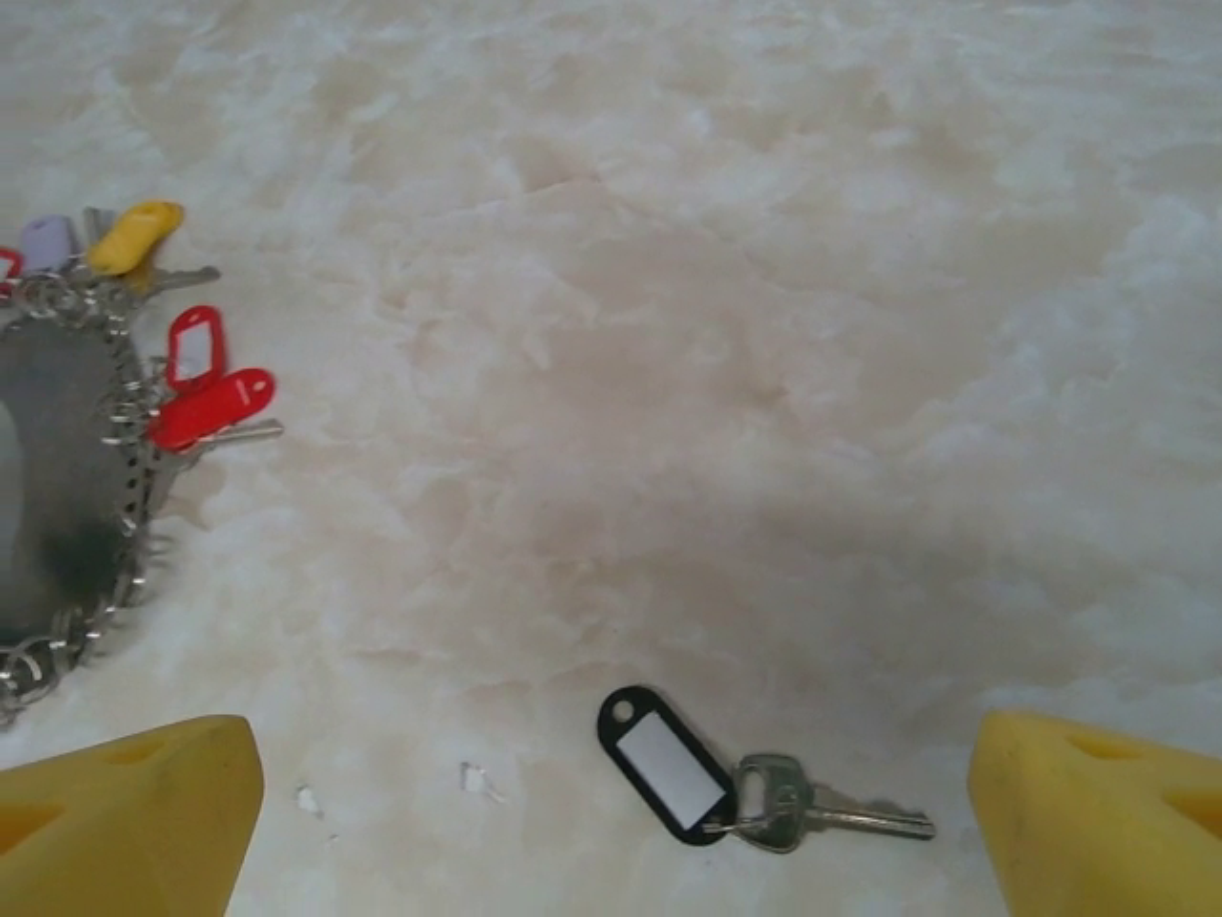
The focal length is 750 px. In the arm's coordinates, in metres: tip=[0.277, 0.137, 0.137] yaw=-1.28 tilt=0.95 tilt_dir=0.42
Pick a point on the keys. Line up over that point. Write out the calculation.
Keys: pixel (764, 791)
Where the gripper would land: (692, 810)
Gap right in the image: about 0.020 m
Gap up in the image: about 0.004 m
Image right, in the arm's axes = (cos(yaw), sin(yaw)) = (cos(-1.28), sin(-1.28)) = (0.287, -0.958)
Image up, in the arm's axes = (-sin(yaw), cos(yaw)) = (0.958, 0.287)
Move = gap right * image right + gap up * image up = 0.020 * (0.287, -0.958) + 0.004 * (0.958, 0.287) = (0.010, -0.018) m
Target = tip + move = (0.277, 0.137) + (0.010, -0.018) = (0.287, 0.119) m
Distance to move = sqrt(0.010^2 + (-0.018)^2) = 0.021 m
Lined up before moving (within 0.02 m)? 0.021 >= 0.02, so no
